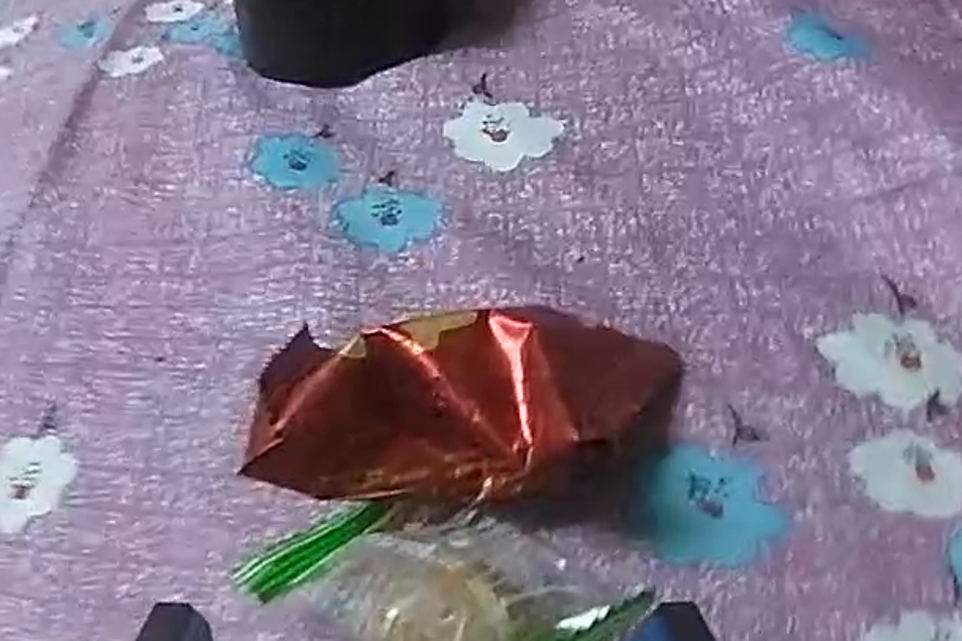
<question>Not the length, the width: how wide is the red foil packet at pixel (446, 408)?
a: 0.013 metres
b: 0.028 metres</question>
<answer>b</answer>
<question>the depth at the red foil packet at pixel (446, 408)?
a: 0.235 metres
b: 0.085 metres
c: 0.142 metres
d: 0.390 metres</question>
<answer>c</answer>
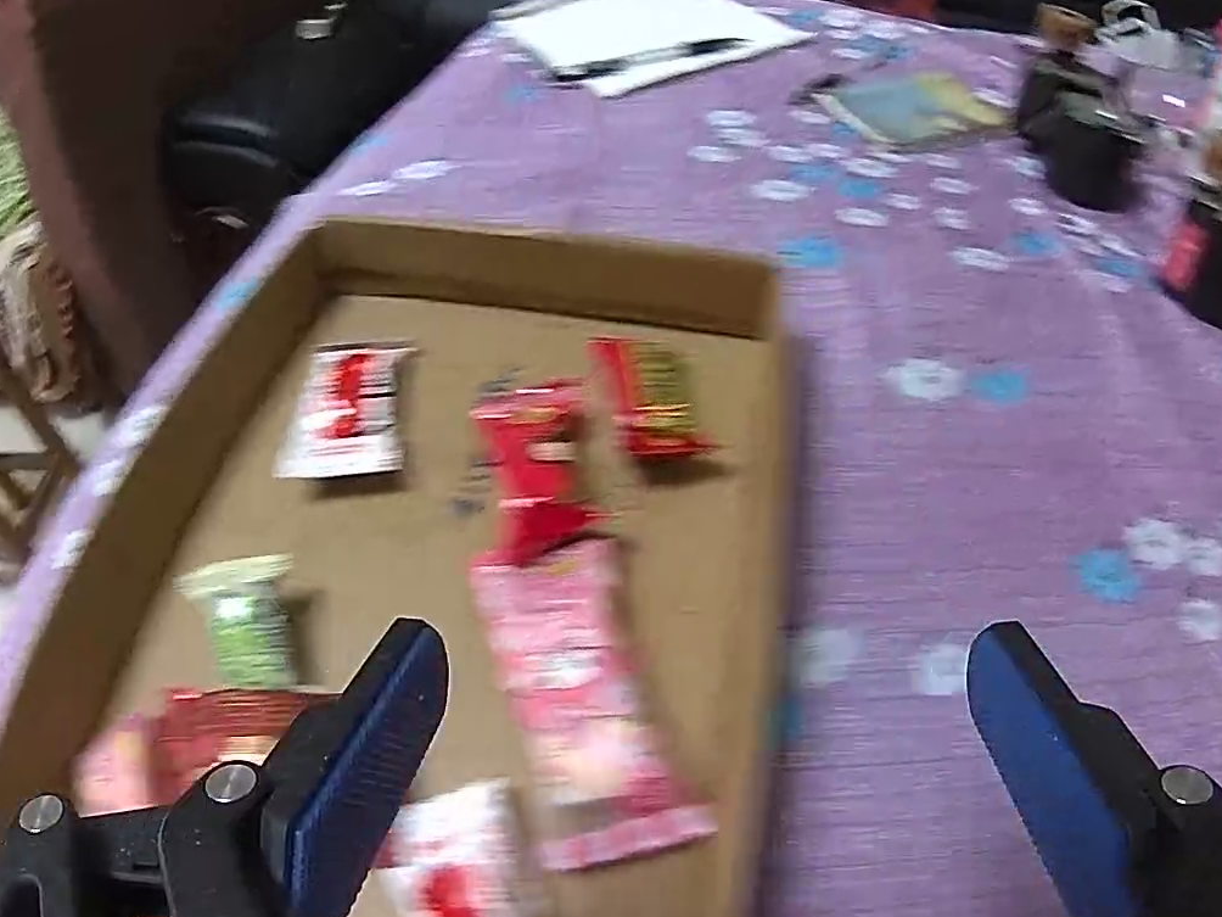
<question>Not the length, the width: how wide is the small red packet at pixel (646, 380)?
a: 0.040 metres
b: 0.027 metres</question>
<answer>b</answer>
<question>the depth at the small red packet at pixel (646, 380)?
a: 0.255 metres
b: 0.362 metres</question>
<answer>a</answer>
